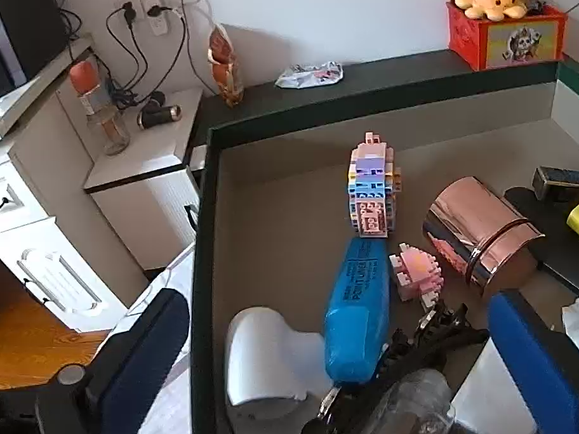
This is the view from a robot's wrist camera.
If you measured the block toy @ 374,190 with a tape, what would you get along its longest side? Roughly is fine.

About 6 centimeters

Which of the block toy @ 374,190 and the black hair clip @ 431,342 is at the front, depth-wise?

The black hair clip

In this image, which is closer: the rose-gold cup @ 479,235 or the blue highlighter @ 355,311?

The blue highlighter

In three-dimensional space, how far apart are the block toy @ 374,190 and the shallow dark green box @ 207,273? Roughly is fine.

About 9 centimeters

